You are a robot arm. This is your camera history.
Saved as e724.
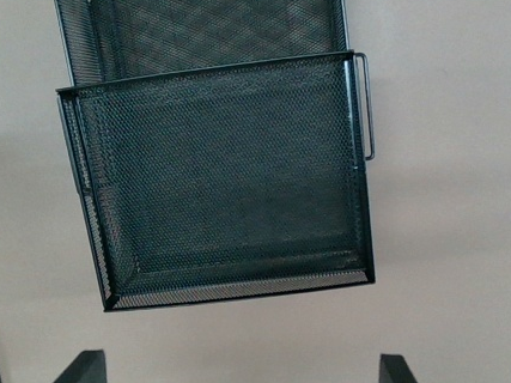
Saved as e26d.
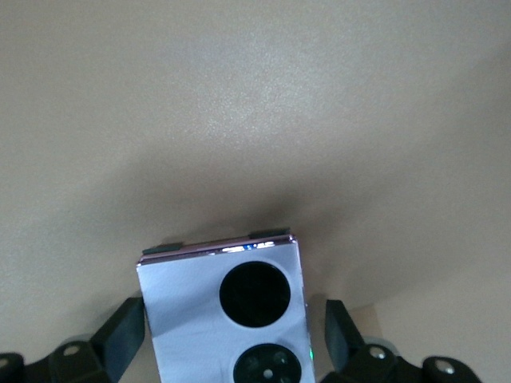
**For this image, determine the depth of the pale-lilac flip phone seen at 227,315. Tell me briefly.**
Approximately 137 mm.

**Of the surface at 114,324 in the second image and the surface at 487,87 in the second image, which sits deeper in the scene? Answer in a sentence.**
It's the surface at 487,87 in the second image.

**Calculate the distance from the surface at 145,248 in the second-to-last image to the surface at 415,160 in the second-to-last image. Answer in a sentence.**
I'd say 329 mm.

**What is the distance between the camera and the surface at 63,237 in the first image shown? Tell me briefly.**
Depth: 575 mm.

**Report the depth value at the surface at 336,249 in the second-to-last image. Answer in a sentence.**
It's roughly 502 mm from the lens.

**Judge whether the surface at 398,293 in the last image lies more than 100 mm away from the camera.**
Yes

